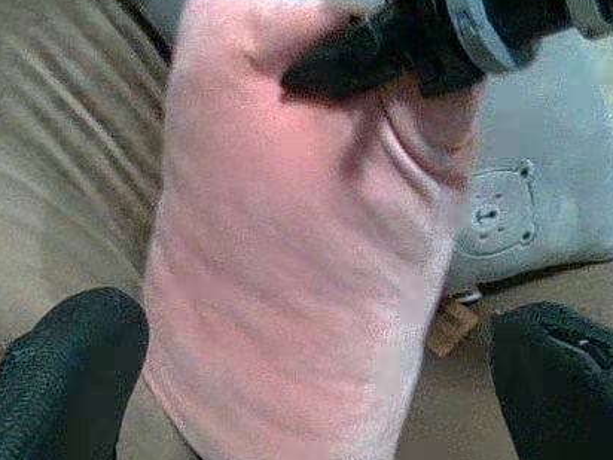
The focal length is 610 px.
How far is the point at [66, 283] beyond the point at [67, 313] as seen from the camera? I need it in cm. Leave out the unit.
39.1
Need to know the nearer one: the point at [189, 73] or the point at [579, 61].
point at [189, 73]
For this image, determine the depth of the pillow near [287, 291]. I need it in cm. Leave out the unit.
39.2
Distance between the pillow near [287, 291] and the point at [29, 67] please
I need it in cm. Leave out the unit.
34.3
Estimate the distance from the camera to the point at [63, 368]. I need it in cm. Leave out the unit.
6.9
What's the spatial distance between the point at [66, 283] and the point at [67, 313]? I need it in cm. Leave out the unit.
42.3
